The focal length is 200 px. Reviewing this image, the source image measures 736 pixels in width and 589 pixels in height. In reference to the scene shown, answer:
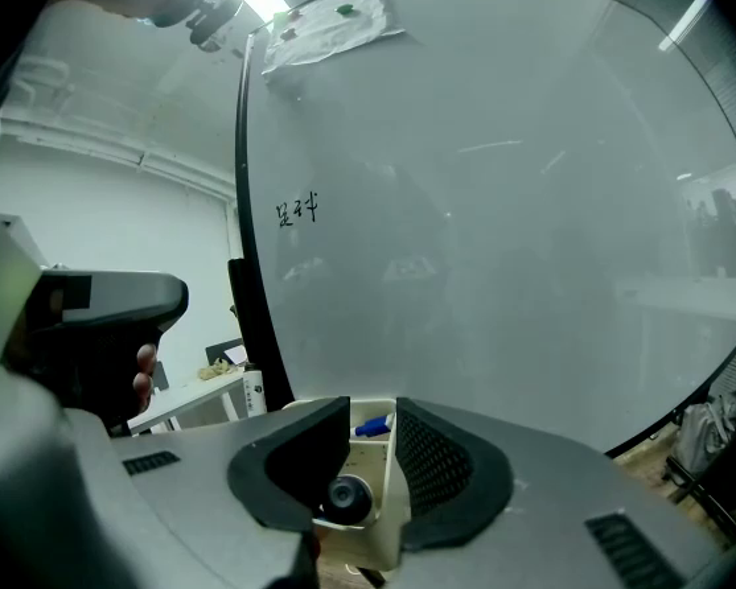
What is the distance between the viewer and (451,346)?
0.511 ft

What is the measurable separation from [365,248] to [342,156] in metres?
0.096

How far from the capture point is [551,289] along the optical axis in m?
0.136

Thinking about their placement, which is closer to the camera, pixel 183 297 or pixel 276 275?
pixel 183 297

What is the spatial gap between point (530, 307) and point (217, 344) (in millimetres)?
2558

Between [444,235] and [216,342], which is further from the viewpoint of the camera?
[216,342]

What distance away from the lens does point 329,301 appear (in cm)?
18.3

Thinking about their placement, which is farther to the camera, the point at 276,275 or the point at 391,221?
the point at 276,275

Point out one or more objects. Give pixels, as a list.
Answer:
- marker (348, 497)
- tray (381, 489)

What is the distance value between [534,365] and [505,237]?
0.111 m

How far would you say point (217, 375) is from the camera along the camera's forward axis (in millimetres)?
1441

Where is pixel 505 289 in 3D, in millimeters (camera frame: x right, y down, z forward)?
(110, -5, 141)

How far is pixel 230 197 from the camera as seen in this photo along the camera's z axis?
2.214 m

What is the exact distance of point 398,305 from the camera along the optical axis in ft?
0.548

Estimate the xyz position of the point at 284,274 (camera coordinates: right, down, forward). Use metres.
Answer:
(-0.085, -0.021, 0.194)

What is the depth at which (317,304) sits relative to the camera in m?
0.186

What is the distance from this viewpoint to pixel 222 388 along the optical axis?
1.209 metres

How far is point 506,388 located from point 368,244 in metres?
0.178
